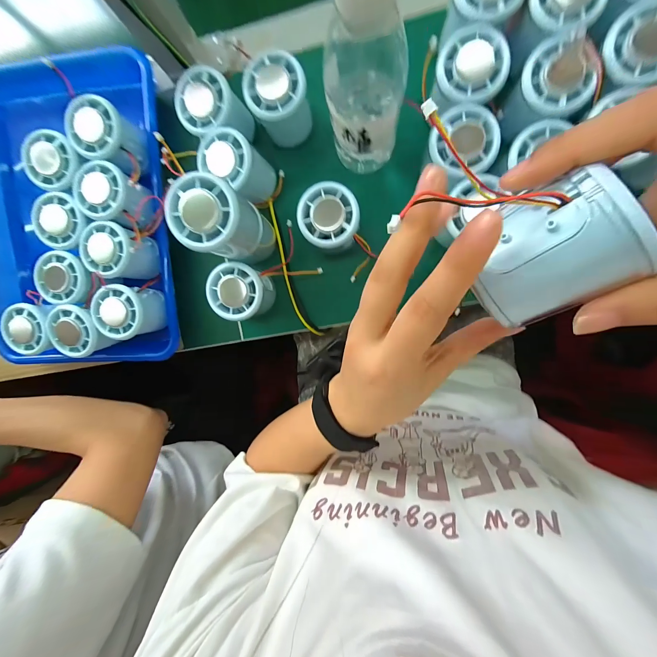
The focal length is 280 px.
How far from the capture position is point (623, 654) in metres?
0.129

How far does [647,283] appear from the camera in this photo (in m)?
0.107

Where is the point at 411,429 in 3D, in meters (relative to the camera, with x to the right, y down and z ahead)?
(0.099, 0.120, 0.330)

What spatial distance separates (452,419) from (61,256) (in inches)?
18.58

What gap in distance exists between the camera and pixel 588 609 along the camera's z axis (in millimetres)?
145

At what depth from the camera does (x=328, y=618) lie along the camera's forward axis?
6.63 inches

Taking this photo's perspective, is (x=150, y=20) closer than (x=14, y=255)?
Yes

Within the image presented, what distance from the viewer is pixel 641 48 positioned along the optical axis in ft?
0.714

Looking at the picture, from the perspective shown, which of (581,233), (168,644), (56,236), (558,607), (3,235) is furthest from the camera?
(3,235)

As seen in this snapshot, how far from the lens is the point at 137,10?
23.6 centimetres

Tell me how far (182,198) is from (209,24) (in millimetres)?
332

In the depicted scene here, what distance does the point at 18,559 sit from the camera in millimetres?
216

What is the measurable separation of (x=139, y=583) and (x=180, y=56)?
0.549m

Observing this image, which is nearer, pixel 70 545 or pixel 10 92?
pixel 70 545

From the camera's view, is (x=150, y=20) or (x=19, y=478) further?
(x=19, y=478)

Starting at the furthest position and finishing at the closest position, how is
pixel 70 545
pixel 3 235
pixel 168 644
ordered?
1. pixel 3 235
2. pixel 70 545
3. pixel 168 644

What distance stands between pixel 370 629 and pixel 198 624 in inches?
4.50

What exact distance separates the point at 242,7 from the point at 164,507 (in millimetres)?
691

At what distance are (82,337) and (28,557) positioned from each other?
0.184 metres

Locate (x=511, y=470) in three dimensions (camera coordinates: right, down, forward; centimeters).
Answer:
(15.4, 11.9, 23.5)

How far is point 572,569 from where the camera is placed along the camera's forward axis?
0.162 m

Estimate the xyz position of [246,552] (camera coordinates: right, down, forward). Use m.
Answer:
(-0.067, 0.182, 0.226)

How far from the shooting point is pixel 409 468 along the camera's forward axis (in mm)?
272
